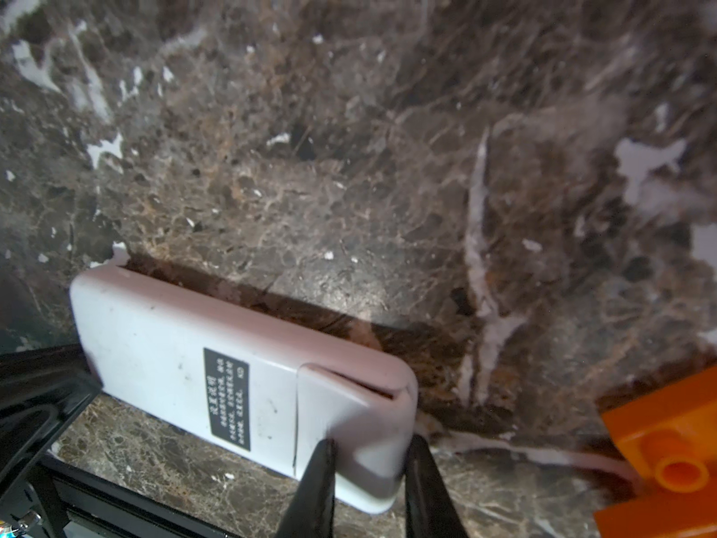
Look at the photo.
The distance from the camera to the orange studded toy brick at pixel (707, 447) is 2.5in.
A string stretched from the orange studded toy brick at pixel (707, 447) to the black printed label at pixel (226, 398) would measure 5.0in.
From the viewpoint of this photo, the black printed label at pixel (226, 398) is 3.9in away.
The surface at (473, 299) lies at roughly 3.3in from the camera.
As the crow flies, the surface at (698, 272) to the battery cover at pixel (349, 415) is 3.5in.
